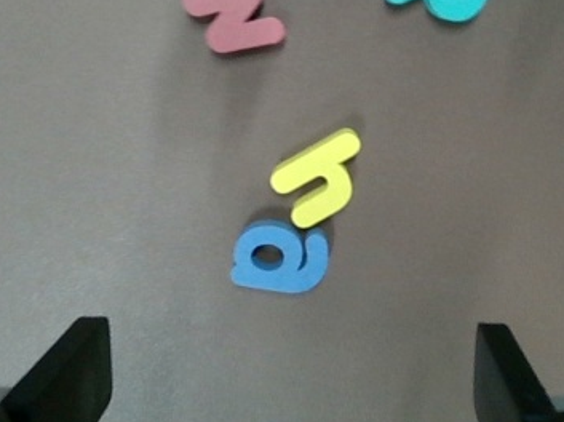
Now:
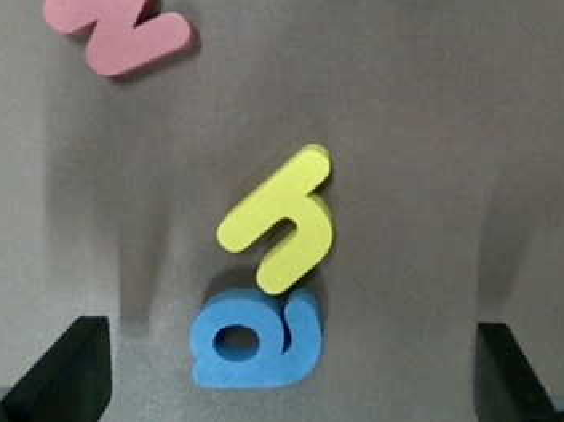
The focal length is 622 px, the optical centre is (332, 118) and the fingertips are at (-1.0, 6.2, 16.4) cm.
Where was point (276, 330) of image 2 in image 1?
[297, 253]
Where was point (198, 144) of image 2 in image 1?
[268, 112]
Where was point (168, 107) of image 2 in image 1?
[254, 83]
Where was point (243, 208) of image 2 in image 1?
[293, 164]
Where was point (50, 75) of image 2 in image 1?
[176, 43]
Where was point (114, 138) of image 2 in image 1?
[211, 96]
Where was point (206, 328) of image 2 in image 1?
[248, 243]
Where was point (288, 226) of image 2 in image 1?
[320, 181]
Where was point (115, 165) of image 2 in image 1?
[207, 116]
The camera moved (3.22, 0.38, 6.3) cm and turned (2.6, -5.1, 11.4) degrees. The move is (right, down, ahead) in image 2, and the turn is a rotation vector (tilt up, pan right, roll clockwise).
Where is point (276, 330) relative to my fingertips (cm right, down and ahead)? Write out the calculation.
Same point in image 1: (297, 253)
Lens distortion: small
With the camera's turn undone = (297, 253) rotated by (-2.6, 5.1, -11.4) degrees = (383, 282)
Parallax in x = 383 - 276 = 107 px
Pixels from centre = 383 - 332 = 51 px
Depth = (focal length · move right - pixels from centre · move ahead) / parallax = (622 · 3.22 - 51 · 6.3) / 107 = (2002.84 - 321.3) / 107 = 1681.54 / 107 = 15.7 cm
Right of the camera = (x - centre x) · depth / focal length = (276 - 332) · 15.7 / 622 = -1.4 cm
Down from the camera = (y - centre y) · depth / focal length = (330 - 118) · 15.7 / 622 = 5.4 cm
Offset = (right, down, depth) - fingertips = (-1.4, 5.4, 15.7) - (-1.0, 6.2, 16.4) = (-0.4, -0.8, -0.7) cm
Between the fingers? yes
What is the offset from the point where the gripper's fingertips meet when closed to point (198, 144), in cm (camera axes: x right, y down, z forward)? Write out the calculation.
Same point in image 1: (268, 112)
Lens distortion: small
With the camera's turn undone = (268, 112) rotated by (-2.6, 5.1, -11.4) degrees = (326, 147)
Parallax in x = 326 - 198 = 128 px
Pixels from centre = 326 - 332 = -6 px
Depth = (focal length · move right - pixels from centre · move ahead) / parallax = (622 · 3.22 - (-6) · 6.3) / 128 = (2002.84 - (-37.8)) / 128 = 2040.64 / 128 = 15.9 cm
Right of the camera = (x - centre x) · depth / focal length = (198 - 332) · 15.9 / 622 = -3.4 cm
Down from the camera = (y - centre y) · depth / focal length = (144 - 118) · 15.9 / 622 = 0.7 cm
Offset = (right, down, depth) - fingertips = (-3.4, 0.7, 15.9) - (-1.0, 6.2, 16.4) = (-2.4, -5.5, -0.5) cm
Between the fingers? no
